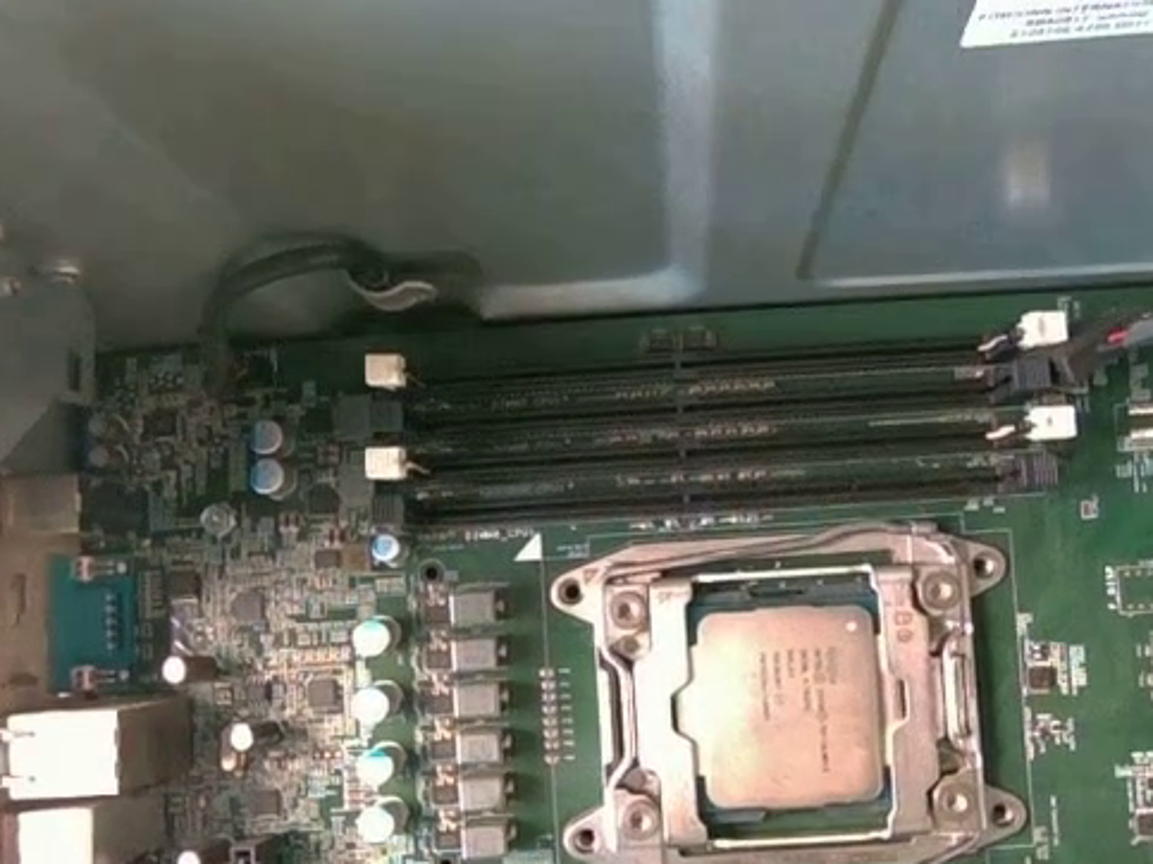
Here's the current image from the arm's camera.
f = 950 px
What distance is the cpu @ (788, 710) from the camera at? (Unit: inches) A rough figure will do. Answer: 8 inches
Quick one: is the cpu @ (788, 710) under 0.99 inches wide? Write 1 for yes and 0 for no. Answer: 0
